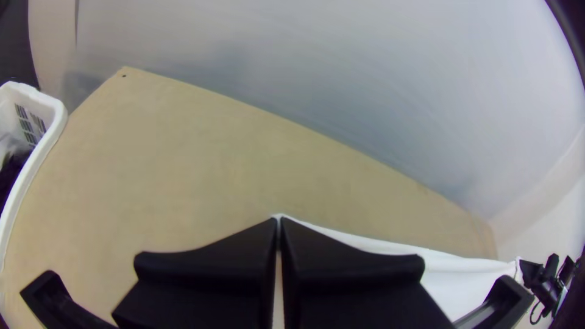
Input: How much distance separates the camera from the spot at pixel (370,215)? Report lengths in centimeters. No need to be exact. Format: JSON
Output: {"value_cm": 25}
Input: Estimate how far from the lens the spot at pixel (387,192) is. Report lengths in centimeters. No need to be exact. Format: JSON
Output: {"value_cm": 29}
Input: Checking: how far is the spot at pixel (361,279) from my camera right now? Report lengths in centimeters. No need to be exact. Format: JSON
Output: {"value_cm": 4}
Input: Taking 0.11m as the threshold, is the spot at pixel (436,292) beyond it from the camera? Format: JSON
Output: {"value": true}
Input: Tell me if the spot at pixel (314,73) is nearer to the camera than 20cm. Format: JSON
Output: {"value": false}
